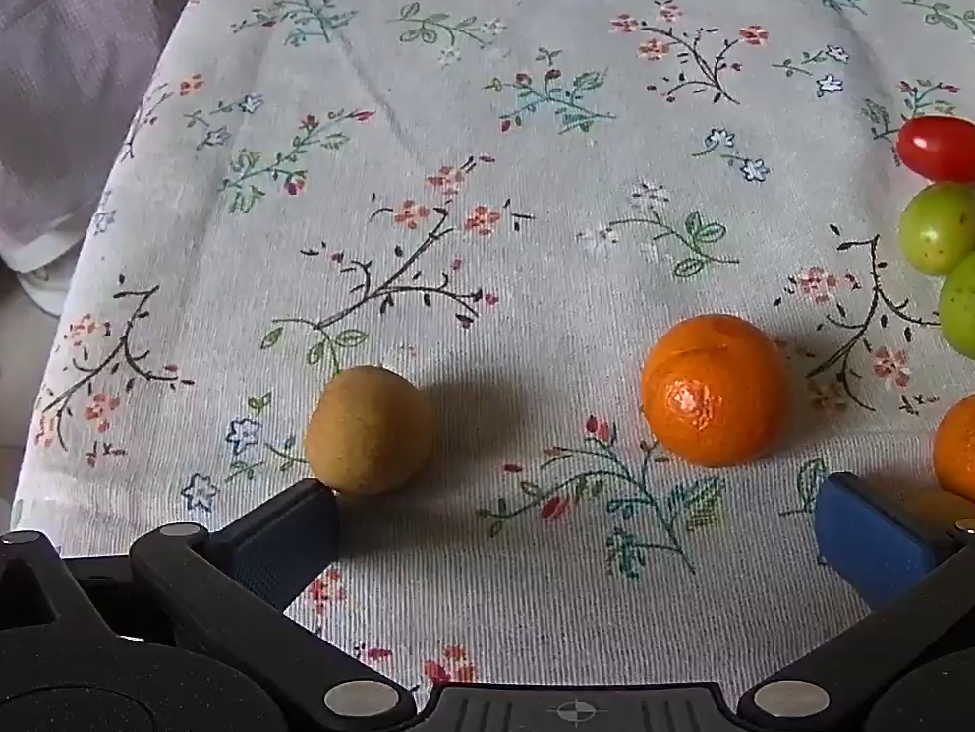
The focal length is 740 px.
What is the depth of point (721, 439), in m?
0.14
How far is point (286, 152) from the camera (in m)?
0.22
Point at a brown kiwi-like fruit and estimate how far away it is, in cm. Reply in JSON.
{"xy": [369, 431], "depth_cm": 14.2}
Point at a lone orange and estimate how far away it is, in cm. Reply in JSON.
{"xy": [716, 389], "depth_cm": 14.4}
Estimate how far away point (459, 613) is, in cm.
14.1
